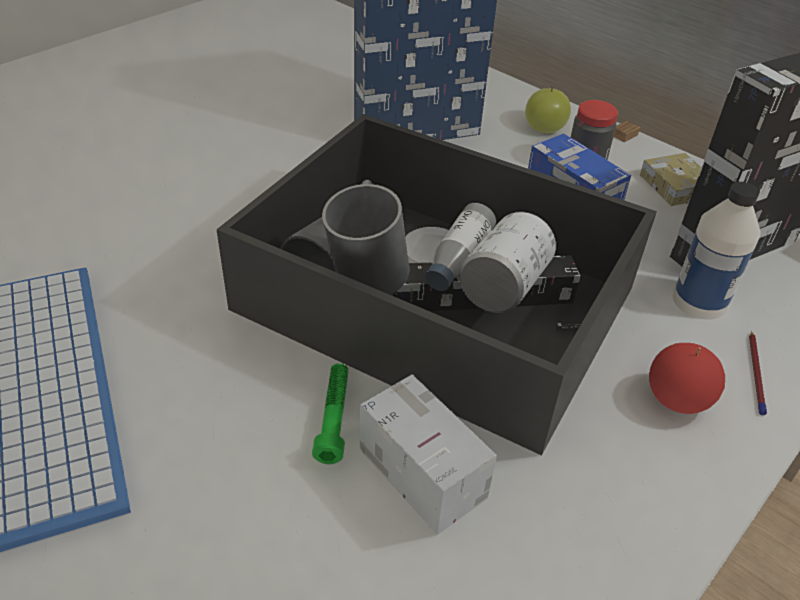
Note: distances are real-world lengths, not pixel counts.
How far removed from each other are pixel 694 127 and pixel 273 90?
0.718 m

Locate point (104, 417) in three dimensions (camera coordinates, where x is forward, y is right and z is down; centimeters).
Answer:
(78.0, -29.6, 11.8)

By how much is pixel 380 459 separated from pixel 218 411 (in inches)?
7.27

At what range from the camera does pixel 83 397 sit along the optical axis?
0.794m

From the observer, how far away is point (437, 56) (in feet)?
3.682

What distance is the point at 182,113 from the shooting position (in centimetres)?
125.1

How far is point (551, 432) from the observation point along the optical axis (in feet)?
2.574

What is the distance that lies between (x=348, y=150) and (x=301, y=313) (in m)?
0.271

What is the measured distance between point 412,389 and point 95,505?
30.9 centimetres

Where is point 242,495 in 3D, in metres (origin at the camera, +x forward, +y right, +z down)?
(0.736, -0.149, 0.185)

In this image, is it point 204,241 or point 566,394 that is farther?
point 204,241

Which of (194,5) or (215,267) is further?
(194,5)

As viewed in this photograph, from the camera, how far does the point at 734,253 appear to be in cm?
87.4

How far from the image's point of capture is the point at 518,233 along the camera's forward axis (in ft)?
2.769

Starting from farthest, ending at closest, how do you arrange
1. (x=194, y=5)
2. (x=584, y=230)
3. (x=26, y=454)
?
(x=194, y=5) → (x=584, y=230) → (x=26, y=454)

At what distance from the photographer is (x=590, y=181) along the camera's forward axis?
100.9 centimetres

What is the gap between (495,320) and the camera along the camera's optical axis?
36.33 inches
